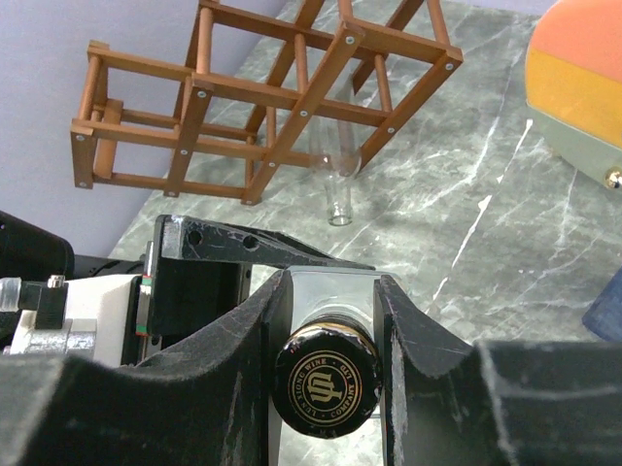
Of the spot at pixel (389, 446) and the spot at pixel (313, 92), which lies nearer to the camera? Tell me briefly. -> Looks like the spot at pixel (389, 446).
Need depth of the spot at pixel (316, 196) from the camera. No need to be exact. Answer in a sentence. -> It's about 594 mm away.
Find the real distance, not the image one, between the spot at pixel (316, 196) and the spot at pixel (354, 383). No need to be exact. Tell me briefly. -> 497 mm or so.
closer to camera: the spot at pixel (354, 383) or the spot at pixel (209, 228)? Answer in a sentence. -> It looks like the spot at pixel (354, 383) is nearer.
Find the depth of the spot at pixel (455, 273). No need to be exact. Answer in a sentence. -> It's about 473 mm away.
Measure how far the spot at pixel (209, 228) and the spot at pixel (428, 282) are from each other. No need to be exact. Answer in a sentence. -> I'd say 326 mm.
